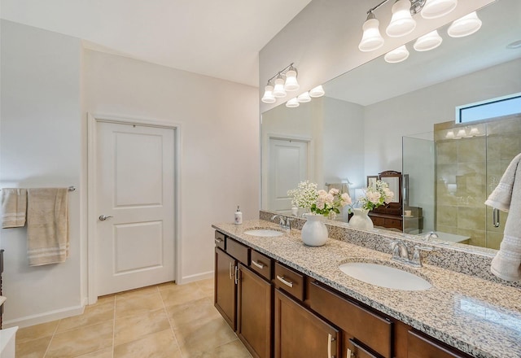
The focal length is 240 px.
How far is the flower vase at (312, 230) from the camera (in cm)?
154.9
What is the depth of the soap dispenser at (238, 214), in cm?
232.0
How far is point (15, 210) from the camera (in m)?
1.991
